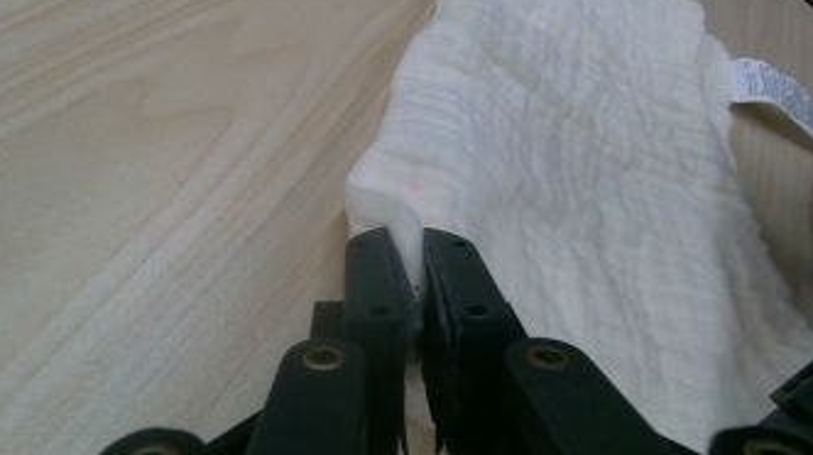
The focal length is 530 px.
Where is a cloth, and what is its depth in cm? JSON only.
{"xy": [547, 152], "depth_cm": 18.3}
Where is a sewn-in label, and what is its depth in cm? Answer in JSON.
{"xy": [765, 86], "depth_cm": 27.1}
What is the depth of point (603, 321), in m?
0.147
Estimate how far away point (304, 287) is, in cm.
13.0
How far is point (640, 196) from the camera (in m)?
0.190
